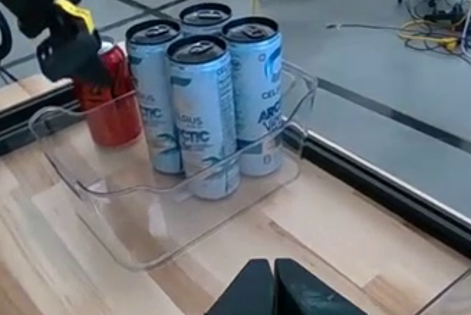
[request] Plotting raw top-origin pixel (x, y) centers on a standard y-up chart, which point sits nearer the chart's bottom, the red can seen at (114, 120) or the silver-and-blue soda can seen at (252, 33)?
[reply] the silver-and-blue soda can
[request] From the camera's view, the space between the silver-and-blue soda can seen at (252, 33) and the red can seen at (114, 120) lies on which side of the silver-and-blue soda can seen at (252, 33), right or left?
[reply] left
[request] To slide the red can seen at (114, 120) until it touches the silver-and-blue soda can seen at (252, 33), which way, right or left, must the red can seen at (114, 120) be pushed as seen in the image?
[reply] right
